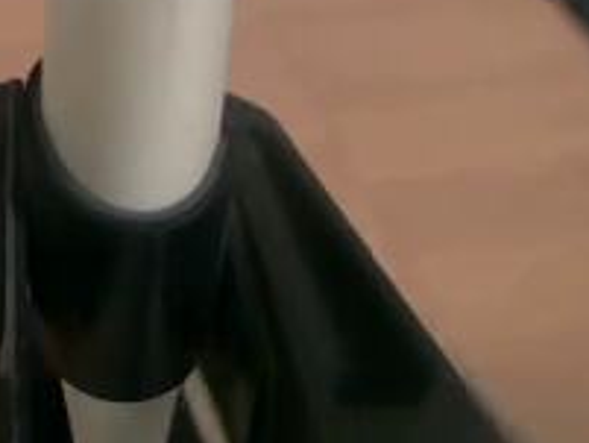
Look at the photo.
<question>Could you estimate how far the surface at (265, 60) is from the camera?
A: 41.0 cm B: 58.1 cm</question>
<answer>B: 58.1 cm</answer>
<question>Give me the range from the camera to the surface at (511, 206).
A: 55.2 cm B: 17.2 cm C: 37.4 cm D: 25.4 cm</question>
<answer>A: 55.2 cm</answer>
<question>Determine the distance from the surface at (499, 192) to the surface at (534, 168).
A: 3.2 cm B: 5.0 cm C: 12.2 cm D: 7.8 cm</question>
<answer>A: 3.2 cm</answer>
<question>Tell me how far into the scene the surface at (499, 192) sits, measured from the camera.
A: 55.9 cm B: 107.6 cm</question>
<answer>A: 55.9 cm</answer>
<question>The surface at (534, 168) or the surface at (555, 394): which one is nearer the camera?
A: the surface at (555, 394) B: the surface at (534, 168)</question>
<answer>A: the surface at (555, 394)</answer>
